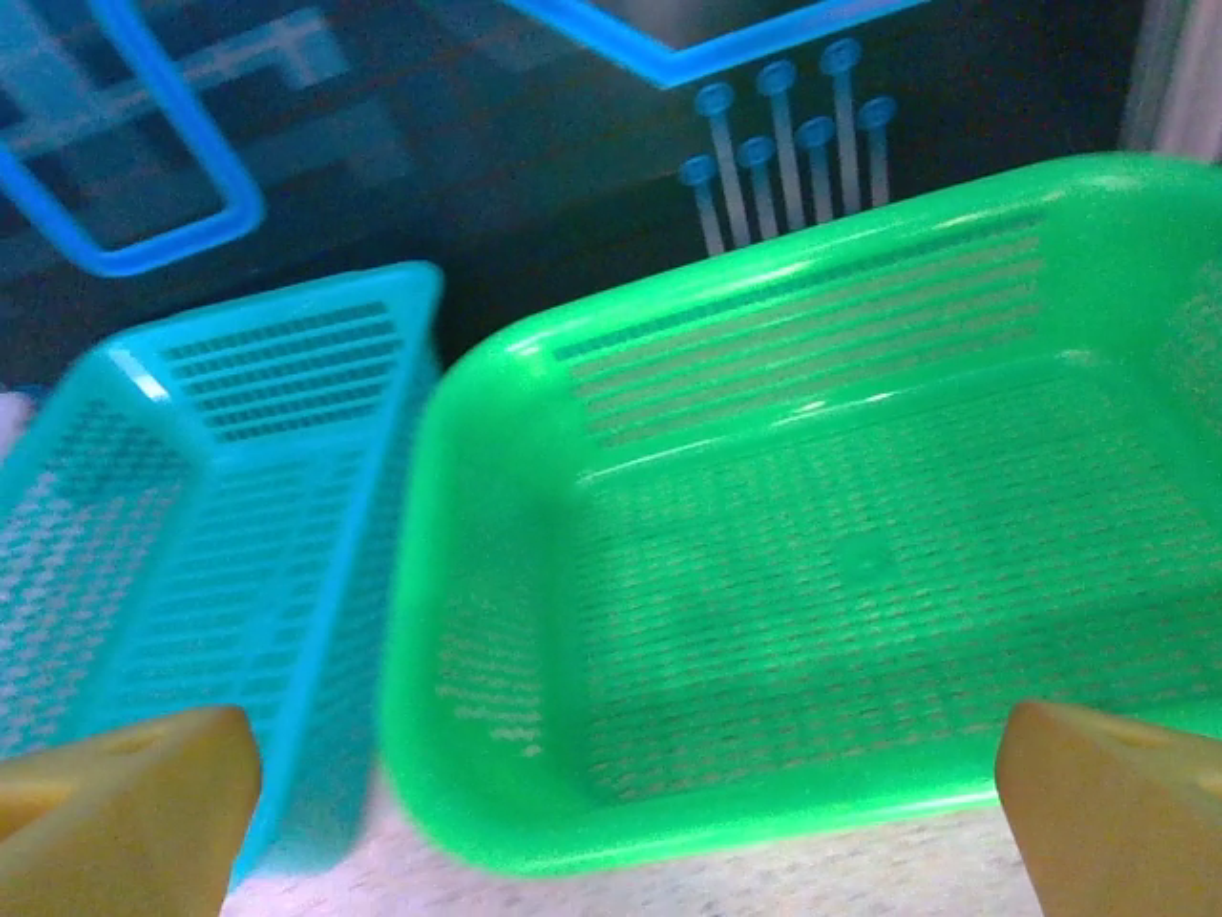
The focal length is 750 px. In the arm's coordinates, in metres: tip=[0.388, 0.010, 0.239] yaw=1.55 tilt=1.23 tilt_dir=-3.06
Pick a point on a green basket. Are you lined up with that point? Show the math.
Green basket: pixel (783, 507)
Spot straight below the gripper: below the image
Error right in the image ≈ 0.024 m
Error up in the image ≈ 0.206 m
Image right, in the arm's axes = (cos(yaw), sin(yaw)) = (cos(1.55), sin(1.55)) = (0.021, 1.000)
Image up, in the arm's axes = (-sin(yaw), cos(yaw)) = (-1.000, 0.021)
Move = error right × image right + error up × image up = 0.024 × (0.021, 1.000) + 0.206 × (-1.000, 0.021) = (-0.205, 0.028) m
Goal = tip + move = (0.388, 0.010) + (-0.205, 0.028) = (0.183, 0.038) m
Distance to move = √((-0.205)² + 0.028²) = 0.207 m
Lined up (within 0.02 m)? 0.207 ≥ 0.02, so no
